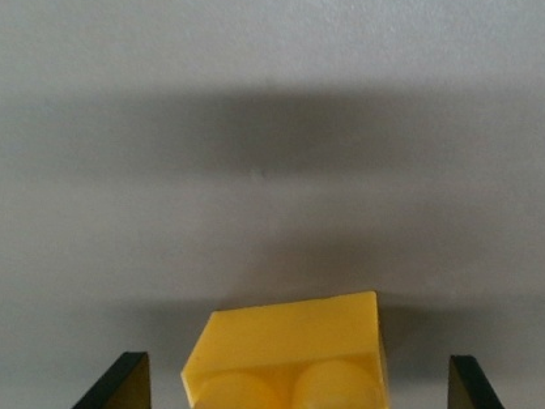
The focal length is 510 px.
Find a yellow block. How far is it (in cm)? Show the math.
Position in the image: (279, 374)
Edges: (189, 403), (385, 378)
Apparent size = sqrt((385 - 189)^2 + (403 - 378)^2) = 198 px
True size: about 6.0 cm
Depth = focal length * true size / apparent size = 510 * 6.0 / 198 = 15.5 cm
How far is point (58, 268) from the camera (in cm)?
18.6
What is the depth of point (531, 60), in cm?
16.3
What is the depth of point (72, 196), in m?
0.179
